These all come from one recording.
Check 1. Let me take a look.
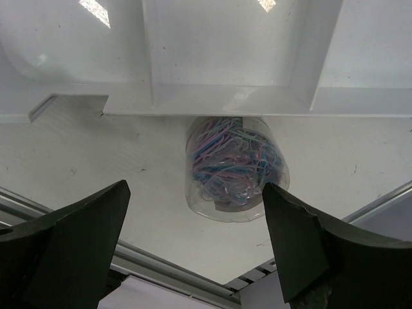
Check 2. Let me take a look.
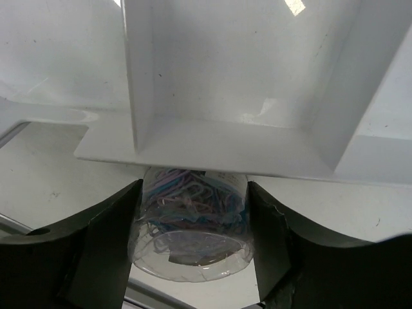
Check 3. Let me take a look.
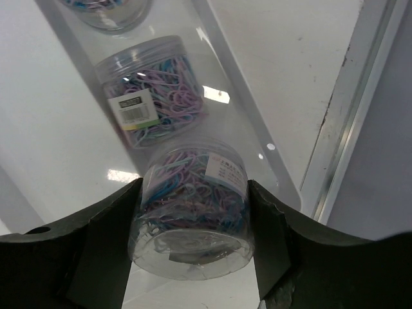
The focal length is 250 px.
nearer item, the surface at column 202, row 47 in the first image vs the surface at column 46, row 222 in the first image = the surface at column 46, row 222 in the first image
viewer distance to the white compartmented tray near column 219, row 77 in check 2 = 112 millimetres
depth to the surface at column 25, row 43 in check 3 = 176 millimetres
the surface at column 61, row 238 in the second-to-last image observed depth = 65 millimetres
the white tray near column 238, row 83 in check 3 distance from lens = 194 millimetres
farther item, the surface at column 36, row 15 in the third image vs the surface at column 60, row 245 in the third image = the surface at column 36, row 15 in the third image
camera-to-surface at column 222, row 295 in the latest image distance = 243 millimetres
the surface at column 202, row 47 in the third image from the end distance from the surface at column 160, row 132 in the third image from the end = 63 millimetres
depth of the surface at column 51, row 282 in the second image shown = 61 millimetres
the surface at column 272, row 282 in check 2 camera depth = 94 millimetres
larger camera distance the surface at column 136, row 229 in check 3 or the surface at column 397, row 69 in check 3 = the surface at column 397, row 69 in check 3
